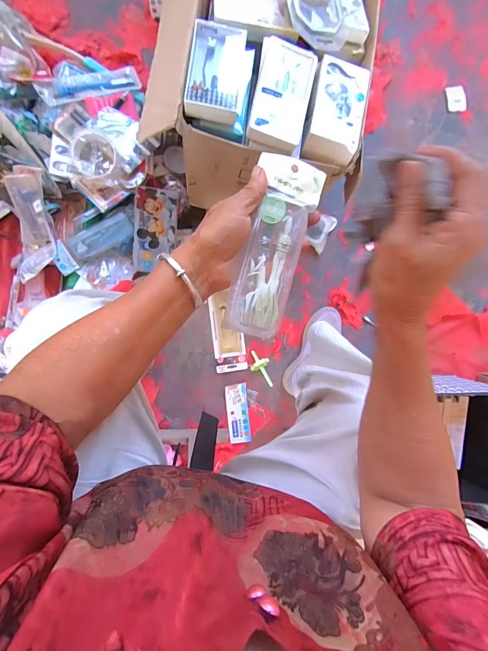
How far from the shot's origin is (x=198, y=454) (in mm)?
399

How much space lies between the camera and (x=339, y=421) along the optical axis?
0.38 metres

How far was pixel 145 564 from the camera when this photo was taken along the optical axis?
180mm

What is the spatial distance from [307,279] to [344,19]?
47.4cm

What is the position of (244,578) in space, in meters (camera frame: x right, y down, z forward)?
(0.000, 0.160, 0.194)

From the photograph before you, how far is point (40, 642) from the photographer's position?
0.12m

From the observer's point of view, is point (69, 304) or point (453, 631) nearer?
point (453, 631)

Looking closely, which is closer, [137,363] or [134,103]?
[137,363]

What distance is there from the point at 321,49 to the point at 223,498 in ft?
2.06

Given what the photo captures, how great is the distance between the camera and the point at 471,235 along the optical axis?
199 millimetres

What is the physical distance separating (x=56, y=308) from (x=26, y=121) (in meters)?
0.58

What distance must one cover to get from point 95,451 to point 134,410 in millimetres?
54

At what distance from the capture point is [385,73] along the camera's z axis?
2.535 ft

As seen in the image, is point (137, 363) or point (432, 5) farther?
point (432, 5)

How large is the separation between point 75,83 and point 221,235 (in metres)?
0.66

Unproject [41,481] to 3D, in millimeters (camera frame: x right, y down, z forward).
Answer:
(-127, 98, 192)

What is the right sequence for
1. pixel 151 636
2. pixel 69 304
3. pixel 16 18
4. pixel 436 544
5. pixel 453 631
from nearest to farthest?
pixel 151 636, pixel 453 631, pixel 436 544, pixel 69 304, pixel 16 18

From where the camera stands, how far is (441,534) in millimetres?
240

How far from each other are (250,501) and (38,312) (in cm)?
27.3

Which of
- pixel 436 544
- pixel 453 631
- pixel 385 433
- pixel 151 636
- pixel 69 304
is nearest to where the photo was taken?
pixel 151 636

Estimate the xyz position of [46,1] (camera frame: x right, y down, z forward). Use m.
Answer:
(-0.438, -0.717, 0.679)

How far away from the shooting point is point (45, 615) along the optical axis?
13.1 centimetres

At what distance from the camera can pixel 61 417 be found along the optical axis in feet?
0.77
